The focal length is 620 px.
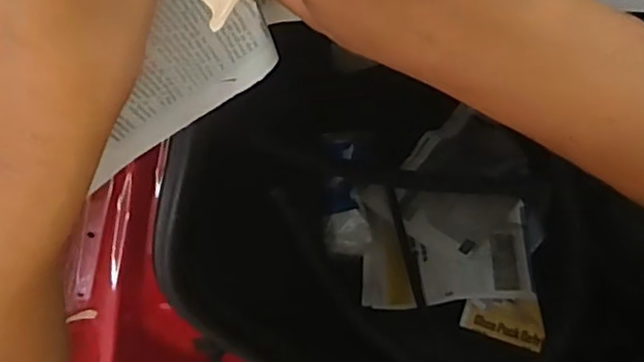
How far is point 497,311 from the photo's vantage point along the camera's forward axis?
97.2cm

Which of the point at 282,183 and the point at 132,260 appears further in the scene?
the point at 282,183

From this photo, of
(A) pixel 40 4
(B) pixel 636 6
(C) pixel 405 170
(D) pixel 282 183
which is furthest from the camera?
(C) pixel 405 170

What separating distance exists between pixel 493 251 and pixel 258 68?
0.756m

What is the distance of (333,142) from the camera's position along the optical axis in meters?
1.060

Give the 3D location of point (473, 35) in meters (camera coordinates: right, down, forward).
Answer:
(0.060, -0.058, 0.244)

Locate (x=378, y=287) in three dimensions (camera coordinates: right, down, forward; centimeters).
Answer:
(9.5, 18.0, 104.1)

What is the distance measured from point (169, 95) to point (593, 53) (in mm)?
211

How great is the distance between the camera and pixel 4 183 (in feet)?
0.761

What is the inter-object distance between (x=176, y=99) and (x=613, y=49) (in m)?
0.215

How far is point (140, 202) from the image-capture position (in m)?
0.430

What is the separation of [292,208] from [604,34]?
0.727m

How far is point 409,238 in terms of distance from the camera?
3.431ft

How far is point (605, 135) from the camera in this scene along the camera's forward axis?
0.248 m

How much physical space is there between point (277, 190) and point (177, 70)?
588mm

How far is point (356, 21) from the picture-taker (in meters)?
0.258

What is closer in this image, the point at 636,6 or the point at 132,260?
the point at 636,6

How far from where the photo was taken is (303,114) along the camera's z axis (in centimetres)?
96.6

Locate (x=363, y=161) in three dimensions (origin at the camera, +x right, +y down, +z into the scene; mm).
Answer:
(73, -33, 1075)

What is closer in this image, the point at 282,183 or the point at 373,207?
the point at 282,183

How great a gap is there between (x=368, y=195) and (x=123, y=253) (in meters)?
0.650

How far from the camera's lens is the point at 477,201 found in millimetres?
1005

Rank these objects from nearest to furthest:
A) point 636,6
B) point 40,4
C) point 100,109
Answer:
point 40,4 → point 100,109 → point 636,6
